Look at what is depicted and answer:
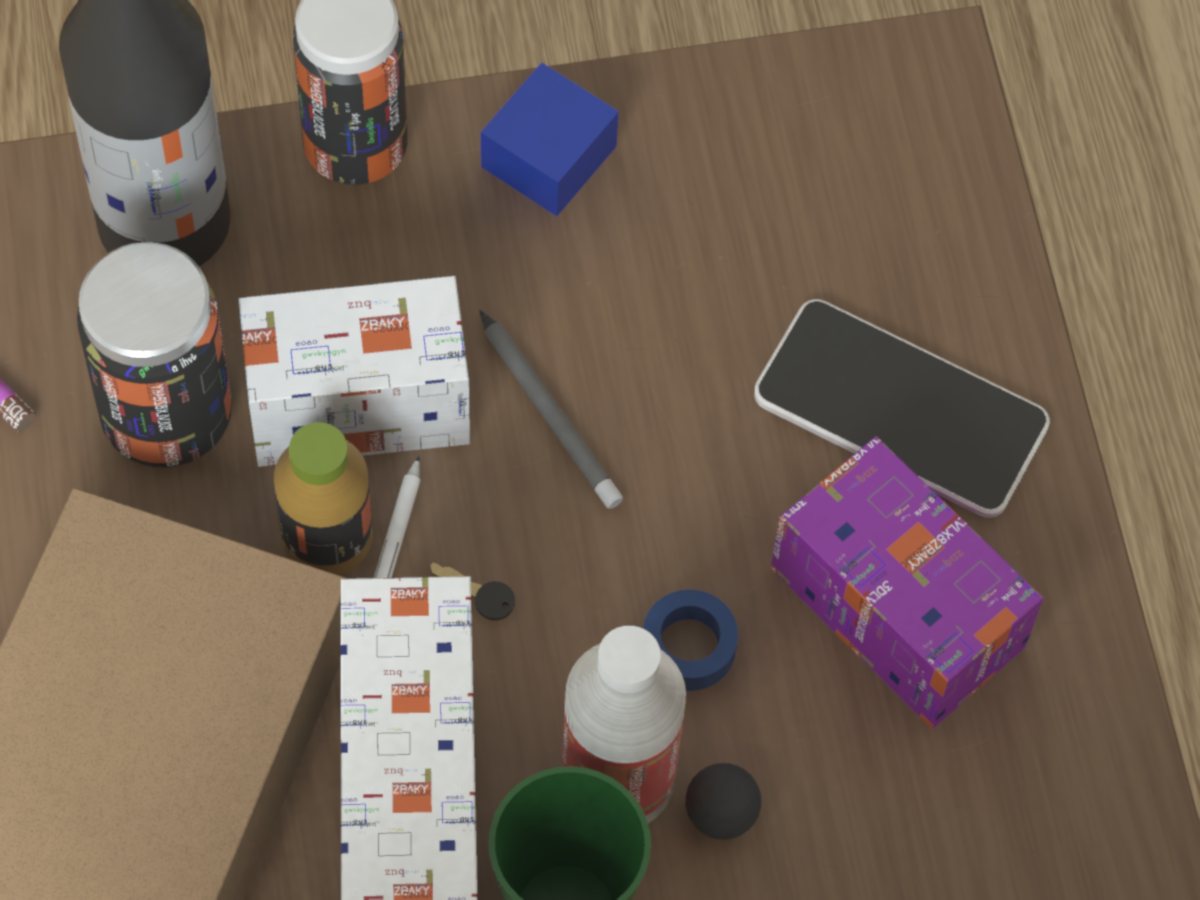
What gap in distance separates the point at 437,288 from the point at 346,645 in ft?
0.790

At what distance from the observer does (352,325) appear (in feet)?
6.005

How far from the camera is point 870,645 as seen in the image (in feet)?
5.965

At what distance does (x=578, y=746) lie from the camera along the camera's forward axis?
1.713m

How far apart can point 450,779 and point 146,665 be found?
19.1cm

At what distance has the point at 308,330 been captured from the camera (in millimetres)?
1828

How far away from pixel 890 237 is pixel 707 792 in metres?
0.369

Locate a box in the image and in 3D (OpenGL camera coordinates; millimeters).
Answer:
[904, 581], at (159, -69, -1787)

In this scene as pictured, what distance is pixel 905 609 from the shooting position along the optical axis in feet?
5.839

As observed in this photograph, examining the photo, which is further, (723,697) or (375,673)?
(723,697)

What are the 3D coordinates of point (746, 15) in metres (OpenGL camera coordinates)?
(0.133, 0.394, -3.110)

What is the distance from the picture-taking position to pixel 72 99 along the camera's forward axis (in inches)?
70.65

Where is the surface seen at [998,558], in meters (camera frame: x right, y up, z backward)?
(0.209, -0.057, -1.794)

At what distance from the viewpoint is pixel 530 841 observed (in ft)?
5.716

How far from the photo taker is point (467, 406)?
1848 mm

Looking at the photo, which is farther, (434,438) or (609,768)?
(434,438)

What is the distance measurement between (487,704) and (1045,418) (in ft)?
1.150
